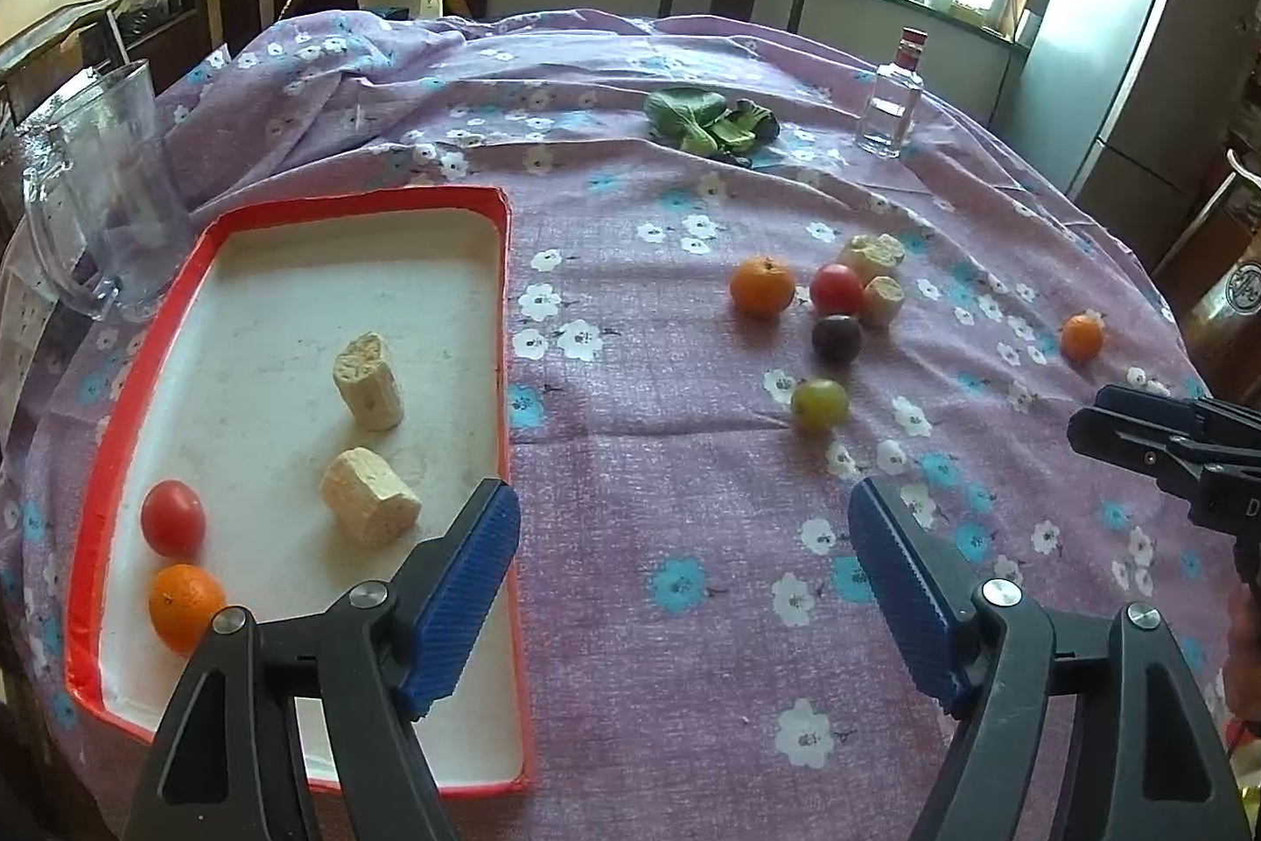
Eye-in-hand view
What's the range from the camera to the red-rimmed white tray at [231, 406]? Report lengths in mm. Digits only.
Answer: 195
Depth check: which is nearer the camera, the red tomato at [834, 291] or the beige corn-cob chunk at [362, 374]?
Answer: beige corn-cob chunk
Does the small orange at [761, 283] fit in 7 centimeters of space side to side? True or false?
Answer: True.
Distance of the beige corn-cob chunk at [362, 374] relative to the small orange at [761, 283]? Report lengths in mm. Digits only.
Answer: 203
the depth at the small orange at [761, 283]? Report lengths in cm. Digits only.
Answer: 29.0
